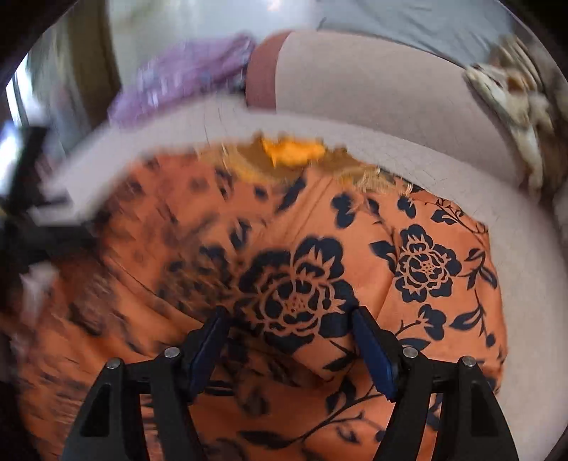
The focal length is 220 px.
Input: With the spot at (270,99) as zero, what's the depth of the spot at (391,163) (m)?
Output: roughly -0.103 m
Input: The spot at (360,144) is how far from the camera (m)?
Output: roughly 0.298 m
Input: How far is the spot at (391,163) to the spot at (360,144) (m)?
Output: roughly 0.061 m
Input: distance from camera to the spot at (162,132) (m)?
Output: roughly 0.336 m
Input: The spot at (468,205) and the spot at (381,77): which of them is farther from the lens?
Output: the spot at (381,77)
